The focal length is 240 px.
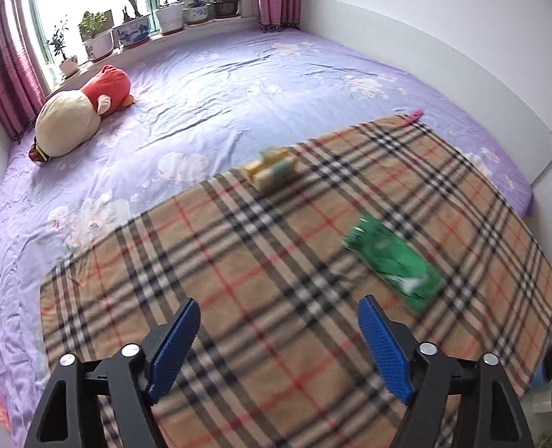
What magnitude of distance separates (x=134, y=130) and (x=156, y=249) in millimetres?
759

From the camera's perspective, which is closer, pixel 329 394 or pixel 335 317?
pixel 329 394

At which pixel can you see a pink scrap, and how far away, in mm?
[413,116], 323 mm

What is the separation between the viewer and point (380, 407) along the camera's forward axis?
0.393 ft

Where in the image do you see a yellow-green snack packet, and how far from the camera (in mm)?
(272, 167), 219 mm

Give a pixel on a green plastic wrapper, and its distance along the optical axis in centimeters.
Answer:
(394, 261), 17.5 centimeters

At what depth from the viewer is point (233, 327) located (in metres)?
0.16

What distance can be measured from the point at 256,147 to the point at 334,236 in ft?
1.65

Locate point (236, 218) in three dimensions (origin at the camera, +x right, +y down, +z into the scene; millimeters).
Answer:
(-34, -5, 211)

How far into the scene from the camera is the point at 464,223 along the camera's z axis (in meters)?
0.20

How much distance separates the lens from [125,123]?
0.75 m

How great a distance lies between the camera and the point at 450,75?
76.2cm

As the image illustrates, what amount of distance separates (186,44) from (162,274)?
5.487ft

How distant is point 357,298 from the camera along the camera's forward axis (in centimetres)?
16.7

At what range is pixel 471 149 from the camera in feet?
2.24

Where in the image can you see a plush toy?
(79,112)

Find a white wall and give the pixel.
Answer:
[478,55]

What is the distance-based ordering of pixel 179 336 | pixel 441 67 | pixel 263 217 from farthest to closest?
pixel 441 67 → pixel 263 217 → pixel 179 336

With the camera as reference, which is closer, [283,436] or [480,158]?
[283,436]

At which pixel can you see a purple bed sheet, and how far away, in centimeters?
[221, 79], 91.5 centimeters

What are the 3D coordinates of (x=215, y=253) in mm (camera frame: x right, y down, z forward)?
(-49, 24, 191)

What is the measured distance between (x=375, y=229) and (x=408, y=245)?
3.7 cm

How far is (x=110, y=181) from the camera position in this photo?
0.58 metres
